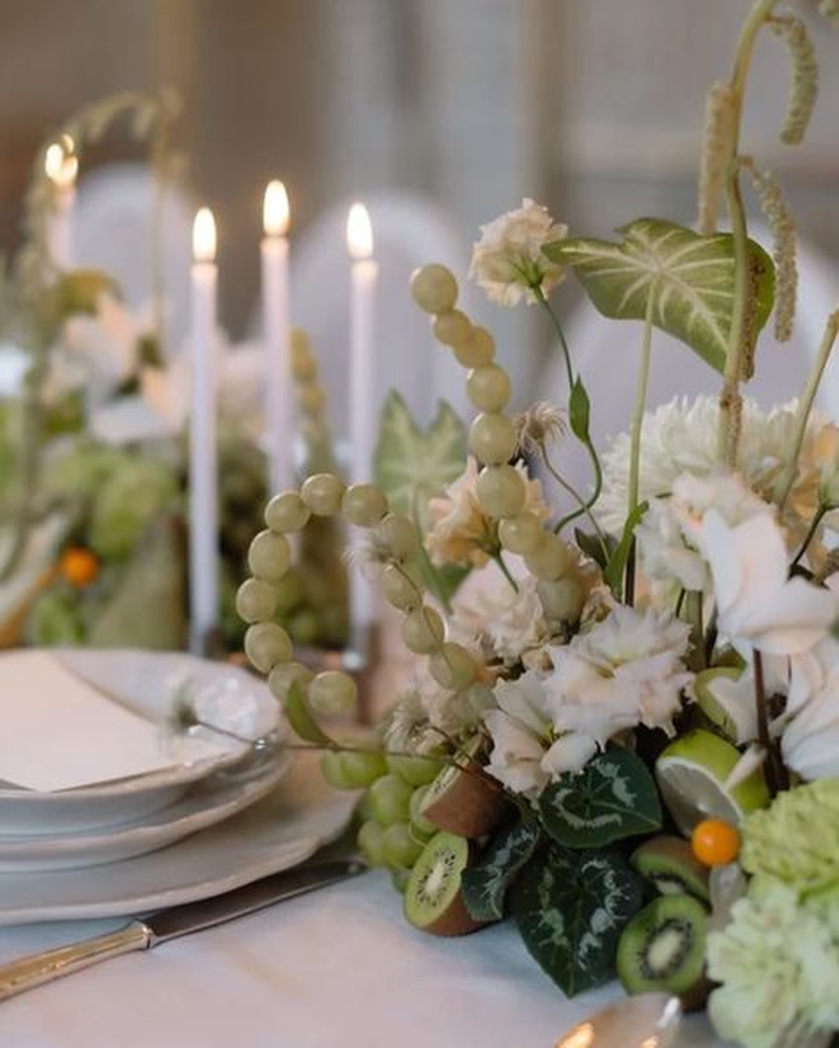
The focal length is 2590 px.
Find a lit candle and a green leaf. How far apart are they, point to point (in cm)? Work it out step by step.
Lit candle: at (204, 438), depth ~ 165.9 cm
Green leaf: at (671, 282), depth ~ 119.1 cm
Offset in the image plane ~ 26.0 cm
Depth offset = 165.9 - 119.1 = 46.8 cm
Total distance = sqrt(offset in the image plane**2 + depth offset**2) = sqrt(26.0**2 + 46.8**2) = 53.5 cm
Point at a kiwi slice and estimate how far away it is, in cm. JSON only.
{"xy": [666, 949], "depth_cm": 115.5}
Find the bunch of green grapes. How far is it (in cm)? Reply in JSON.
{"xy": [386, 804], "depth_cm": 129.3}
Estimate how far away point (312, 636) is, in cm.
170.6
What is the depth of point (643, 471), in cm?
121.3
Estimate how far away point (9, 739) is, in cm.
139.7
